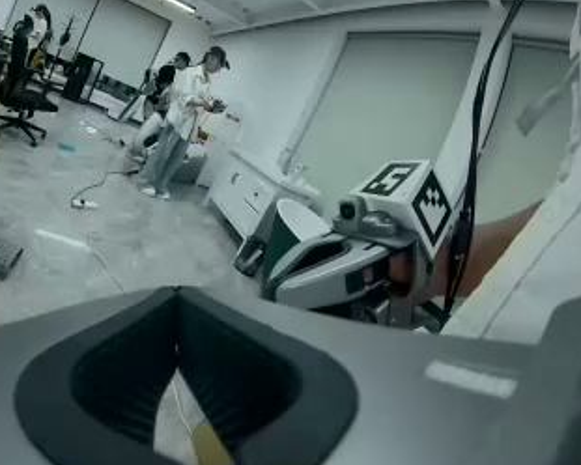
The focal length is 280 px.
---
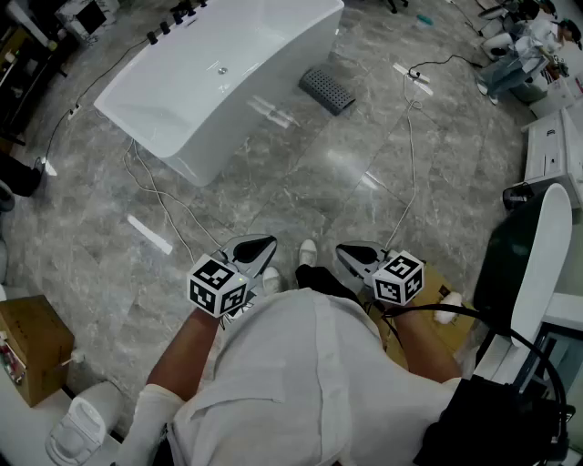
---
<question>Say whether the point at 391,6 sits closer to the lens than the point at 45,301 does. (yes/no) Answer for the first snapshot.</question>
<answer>No.</answer>
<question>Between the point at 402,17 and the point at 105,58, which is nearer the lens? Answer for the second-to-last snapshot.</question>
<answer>The point at 402,17.</answer>
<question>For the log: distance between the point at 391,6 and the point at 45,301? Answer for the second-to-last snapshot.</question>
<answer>Approx. 3.61 metres.</answer>
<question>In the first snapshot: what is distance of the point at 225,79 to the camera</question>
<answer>Approx. 4.24 metres.</answer>
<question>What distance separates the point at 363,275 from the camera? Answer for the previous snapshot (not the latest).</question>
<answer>Approx. 0.28 metres.</answer>
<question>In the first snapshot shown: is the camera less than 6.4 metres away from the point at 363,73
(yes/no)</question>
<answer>Yes.</answer>
